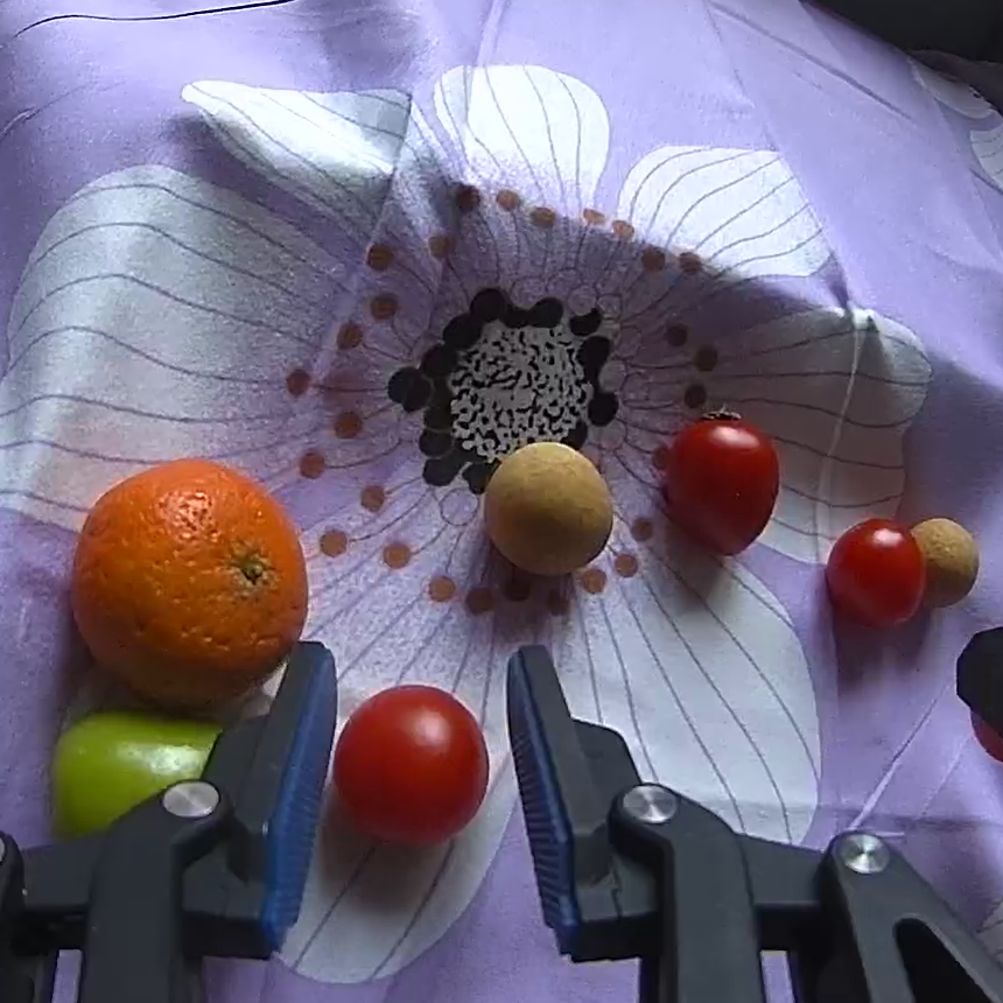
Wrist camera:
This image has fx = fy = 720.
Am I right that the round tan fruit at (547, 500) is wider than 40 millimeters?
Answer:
No
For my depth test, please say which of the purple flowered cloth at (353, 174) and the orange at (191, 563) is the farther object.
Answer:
The more distant is the purple flowered cloth.
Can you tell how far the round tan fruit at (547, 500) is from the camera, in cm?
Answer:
13.4 centimeters from the camera.
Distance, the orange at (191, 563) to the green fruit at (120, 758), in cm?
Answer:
Just about 3.2 centimeters.
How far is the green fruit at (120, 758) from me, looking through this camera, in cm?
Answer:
About 9.5 centimeters from the camera.
